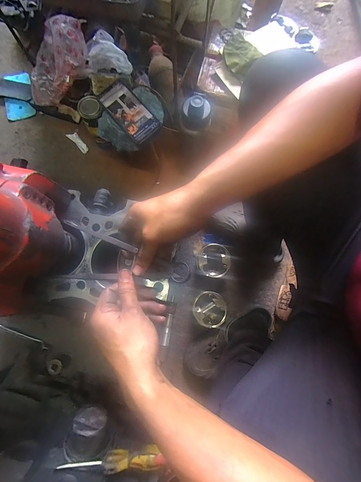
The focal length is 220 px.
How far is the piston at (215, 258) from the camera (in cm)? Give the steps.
Opposite edges: (213, 243), (214, 278)
Actual size ≈ 10.2 cm
Size in pixels = √((214 - 213)² + (278 - 243)²) = 35 px
Depth = focal length · actual size / size in pixels = 220 · 10.2 / 35 = 64.1 cm
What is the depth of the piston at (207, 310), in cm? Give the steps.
Opposite edges: (209, 291), (209, 329)
Actual size ≈ 10.7 cm
Size in pixels = 329 - 291 = 38 px
Depth = focal length · actual size / size in pixels = 220 · 10.7 / 38 = 61.9 cm
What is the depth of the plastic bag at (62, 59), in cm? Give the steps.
Opposite edges: (71, 16), (47, 106)
Actual size ≈ 28.1 cm
Size in pixels = √((71 - 47)² + (106 - 16)²) = 93 px
Depth = focal length · actual size / size in pixels = 220 · 28.1 / 93 = 66.5 cm
